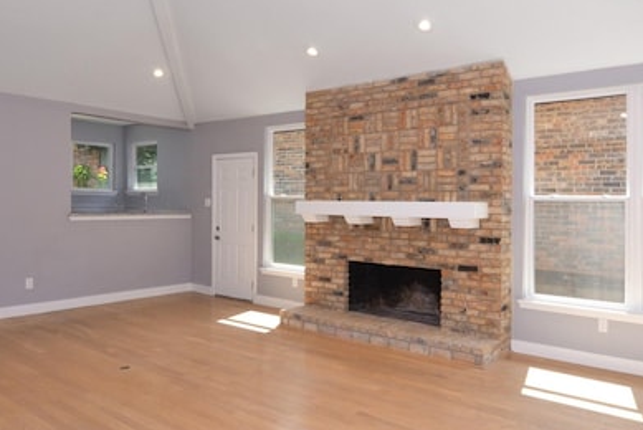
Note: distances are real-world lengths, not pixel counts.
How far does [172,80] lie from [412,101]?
3182mm

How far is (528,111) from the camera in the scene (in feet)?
15.6

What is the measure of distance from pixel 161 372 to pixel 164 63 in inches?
146

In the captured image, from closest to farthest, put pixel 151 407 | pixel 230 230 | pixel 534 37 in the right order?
pixel 151 407 < pixel 534 37 < pixel 230 230

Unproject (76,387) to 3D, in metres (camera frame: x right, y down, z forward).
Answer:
(-1.77, 1.25, 3.83)

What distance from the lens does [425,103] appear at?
199 inches

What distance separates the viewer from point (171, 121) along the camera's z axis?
745 cm

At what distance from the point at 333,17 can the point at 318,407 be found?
10.7 ft

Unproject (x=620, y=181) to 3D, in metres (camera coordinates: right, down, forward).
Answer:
(2.47, -0.28, 4.37)

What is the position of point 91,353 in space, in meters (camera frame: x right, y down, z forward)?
(-2.03, 1.22, 4.67)

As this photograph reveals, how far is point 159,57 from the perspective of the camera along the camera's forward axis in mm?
6052

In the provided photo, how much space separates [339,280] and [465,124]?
7.01 feet

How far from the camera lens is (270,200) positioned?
6.80 metres

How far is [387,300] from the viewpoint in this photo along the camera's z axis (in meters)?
5.64

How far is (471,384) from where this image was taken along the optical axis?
13.1 ft

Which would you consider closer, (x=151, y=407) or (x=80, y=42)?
(x=151, y=407)

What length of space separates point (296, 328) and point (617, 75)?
379 centimetres

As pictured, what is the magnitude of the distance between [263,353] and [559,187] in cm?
301

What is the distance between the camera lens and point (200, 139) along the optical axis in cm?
760

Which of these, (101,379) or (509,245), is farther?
(509,245)

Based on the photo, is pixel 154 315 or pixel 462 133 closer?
pixel 462 133

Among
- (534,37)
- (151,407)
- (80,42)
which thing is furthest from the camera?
(80,42)

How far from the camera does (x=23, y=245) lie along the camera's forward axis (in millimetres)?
6010
